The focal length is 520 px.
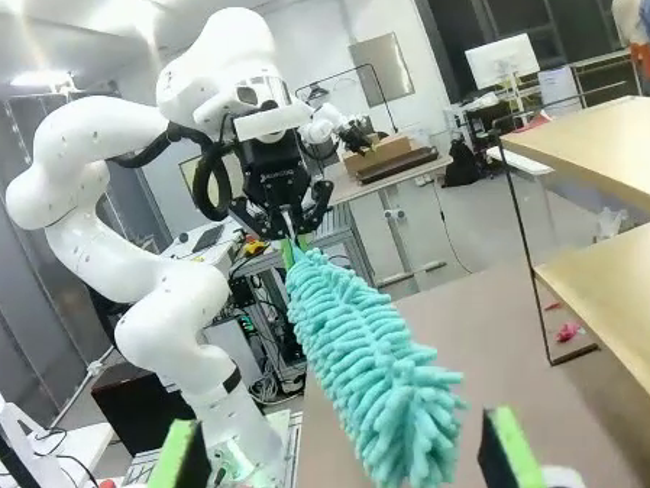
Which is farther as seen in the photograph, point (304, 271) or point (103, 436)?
point (103, 436)

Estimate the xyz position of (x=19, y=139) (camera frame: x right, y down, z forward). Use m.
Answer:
(-2.673, -0.952, 3.981)

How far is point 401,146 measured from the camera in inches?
96.69

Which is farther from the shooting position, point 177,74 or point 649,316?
point 177,74

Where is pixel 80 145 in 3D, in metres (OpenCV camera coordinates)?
(-0.409, -0.170, 0.799)

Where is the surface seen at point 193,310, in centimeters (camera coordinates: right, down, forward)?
(-22.7, 11.3, 87.2)

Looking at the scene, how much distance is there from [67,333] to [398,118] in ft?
14.556

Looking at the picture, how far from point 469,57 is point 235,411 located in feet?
15.899

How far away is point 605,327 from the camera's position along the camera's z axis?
468 mm

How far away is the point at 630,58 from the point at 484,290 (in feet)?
20.246

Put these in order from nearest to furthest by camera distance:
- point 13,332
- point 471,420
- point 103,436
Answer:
point 471,420 → point 103,436 → point 13,332

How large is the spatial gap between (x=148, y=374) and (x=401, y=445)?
214.0 cm

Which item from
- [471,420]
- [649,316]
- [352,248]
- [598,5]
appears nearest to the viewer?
[649,316]

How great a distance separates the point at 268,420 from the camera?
997 mm

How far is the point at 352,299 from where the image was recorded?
0.431m

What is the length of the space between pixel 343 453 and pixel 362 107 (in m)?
5.768

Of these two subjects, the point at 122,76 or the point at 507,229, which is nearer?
the point at 507,229

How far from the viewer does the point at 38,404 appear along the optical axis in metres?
3.502

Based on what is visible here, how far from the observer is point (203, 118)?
0.580 metres

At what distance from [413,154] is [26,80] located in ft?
11.609

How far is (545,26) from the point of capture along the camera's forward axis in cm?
603.2

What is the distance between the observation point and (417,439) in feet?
0.937

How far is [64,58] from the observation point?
13.203 ft
